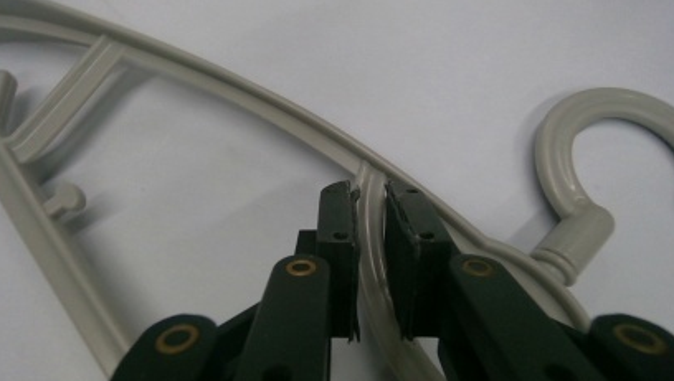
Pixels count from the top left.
[INFO] estimated depth of the spot at pixel column 217, row 261 (centimetres): 9.4
[INFO] camera-to-spot at pixel column 550, row 63 distance (centimetres): 13.6
[INFO] the spot at pixel column 86, row 205/the spot at pixel column 20, row 14 farther from lens: spot at pixel column 20, row 14
[INFO] depth at the spot at pixel column 542, row 254 (centimetres): 9.3
[INFO] camera range to the spot at pixel column 664, row 187 (centimetres): 10.3
